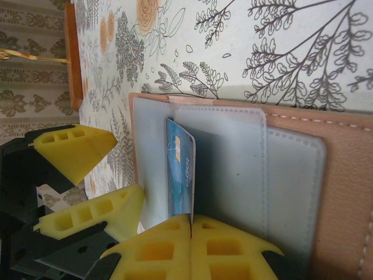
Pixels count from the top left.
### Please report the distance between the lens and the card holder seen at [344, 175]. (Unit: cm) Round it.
Close to 5cm.

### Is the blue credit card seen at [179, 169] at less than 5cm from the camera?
no

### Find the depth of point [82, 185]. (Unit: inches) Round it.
I'd estimate 27in.

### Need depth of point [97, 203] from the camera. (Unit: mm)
Depth: 144mm.

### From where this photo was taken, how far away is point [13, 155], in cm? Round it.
17cm or so.

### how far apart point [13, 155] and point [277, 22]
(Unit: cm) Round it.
That's roughly 20cm.

